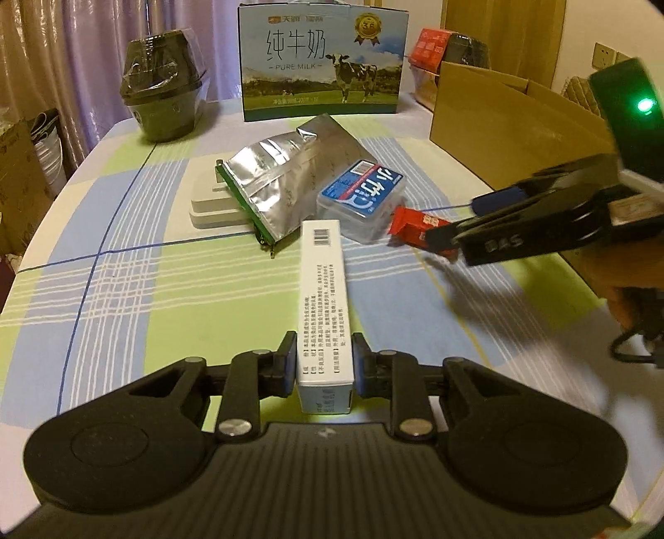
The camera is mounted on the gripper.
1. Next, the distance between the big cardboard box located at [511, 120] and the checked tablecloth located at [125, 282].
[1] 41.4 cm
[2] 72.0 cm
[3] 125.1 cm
1
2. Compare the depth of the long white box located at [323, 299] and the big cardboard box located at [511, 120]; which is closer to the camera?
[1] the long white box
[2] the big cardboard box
1
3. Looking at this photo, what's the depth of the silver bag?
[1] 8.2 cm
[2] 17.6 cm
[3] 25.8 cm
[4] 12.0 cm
3
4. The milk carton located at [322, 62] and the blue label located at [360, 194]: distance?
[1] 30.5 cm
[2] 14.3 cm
1
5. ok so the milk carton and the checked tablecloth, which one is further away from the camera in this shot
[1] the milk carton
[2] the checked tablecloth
1
